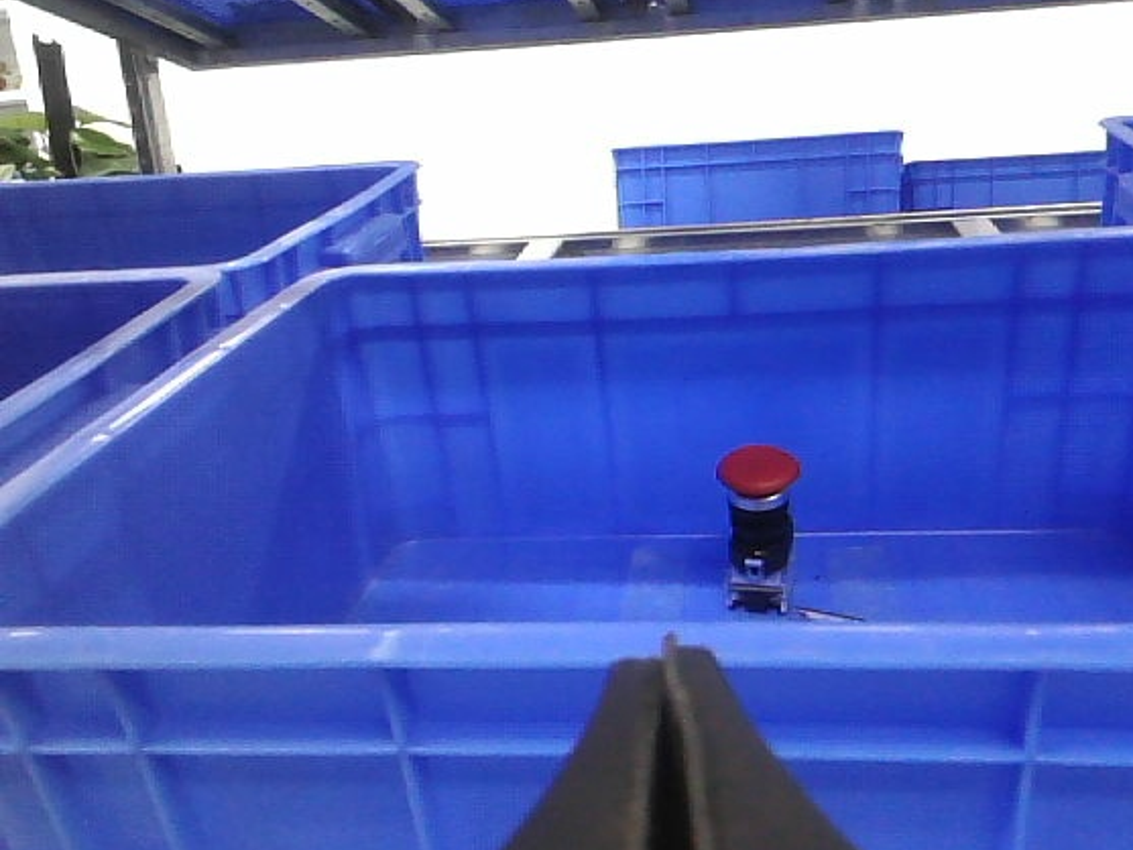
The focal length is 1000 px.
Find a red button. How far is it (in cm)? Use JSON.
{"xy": [757, 468], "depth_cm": 46.7}
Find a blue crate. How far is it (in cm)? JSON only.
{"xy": [1042, 428], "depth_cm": 50.9}
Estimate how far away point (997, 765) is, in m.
0.22
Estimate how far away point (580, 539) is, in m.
0.56
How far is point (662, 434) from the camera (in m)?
0.53
